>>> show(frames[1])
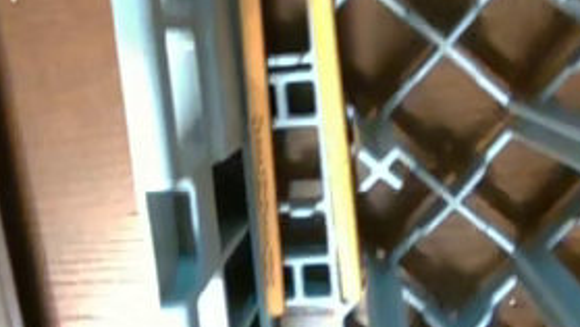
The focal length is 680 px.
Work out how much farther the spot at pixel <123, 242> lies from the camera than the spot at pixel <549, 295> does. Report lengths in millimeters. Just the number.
49
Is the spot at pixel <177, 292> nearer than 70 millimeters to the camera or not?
No
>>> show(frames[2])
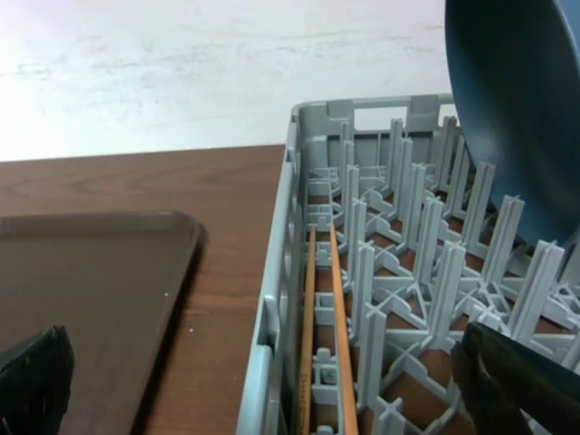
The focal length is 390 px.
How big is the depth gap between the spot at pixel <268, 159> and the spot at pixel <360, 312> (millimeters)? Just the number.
281
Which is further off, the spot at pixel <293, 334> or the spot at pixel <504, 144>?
spot at pixel <504, 144>
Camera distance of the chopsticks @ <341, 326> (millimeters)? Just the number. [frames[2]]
280
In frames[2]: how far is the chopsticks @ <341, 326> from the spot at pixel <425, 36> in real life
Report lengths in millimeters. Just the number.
406
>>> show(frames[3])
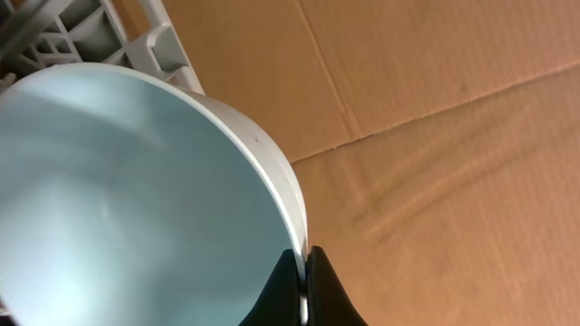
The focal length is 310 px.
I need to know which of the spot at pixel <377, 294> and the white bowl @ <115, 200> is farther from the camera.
spot at pixel <377, 294>
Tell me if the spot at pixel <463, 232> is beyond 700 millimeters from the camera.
No
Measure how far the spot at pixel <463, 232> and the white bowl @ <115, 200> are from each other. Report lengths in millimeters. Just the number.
286
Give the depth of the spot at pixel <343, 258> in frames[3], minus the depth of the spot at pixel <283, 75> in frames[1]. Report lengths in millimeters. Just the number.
109
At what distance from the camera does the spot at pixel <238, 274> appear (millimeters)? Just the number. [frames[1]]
236
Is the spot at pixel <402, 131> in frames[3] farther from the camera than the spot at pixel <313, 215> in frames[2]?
No
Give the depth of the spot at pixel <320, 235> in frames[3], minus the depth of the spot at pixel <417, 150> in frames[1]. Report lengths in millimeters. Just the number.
94
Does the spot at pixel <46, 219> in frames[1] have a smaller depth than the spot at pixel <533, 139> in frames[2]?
Yes
